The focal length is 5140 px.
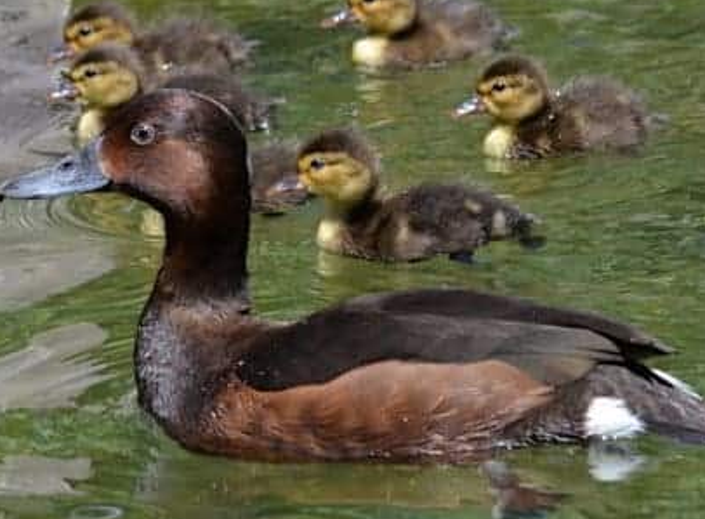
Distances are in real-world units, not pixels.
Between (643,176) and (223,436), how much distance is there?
4385 mm

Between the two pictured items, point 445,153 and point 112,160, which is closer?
point 112,160

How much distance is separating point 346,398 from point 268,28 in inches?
342

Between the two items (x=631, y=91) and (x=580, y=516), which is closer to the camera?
(x=580, y=516)

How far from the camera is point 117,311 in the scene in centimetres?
1373

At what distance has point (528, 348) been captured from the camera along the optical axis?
1113 cm

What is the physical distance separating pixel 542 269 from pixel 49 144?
349 cm

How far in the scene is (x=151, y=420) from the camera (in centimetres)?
1195

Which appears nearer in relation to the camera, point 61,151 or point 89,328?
point 89,328

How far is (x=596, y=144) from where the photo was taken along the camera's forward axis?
16196 millimetres

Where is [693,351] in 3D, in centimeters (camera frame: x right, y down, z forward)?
(82, 22, 1233)

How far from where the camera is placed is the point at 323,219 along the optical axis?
15.3 m

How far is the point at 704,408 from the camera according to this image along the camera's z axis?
36.6ft

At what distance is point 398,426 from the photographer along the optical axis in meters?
11.1

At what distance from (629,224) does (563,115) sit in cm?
193

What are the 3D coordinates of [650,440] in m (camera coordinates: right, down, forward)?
(0.64, 0.39, 11.12)

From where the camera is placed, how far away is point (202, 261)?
12131 millimetres

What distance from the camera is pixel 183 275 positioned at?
12.1m

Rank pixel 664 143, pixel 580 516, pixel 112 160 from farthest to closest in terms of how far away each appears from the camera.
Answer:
pixel 664 143 > pixel 112 160 > pixel 580 516

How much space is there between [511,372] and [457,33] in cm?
777

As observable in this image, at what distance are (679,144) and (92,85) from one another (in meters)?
2.26

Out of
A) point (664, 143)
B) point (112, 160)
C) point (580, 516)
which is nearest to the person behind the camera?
point (580, 516)

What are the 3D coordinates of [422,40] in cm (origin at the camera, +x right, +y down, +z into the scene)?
(26, -80, 1876)
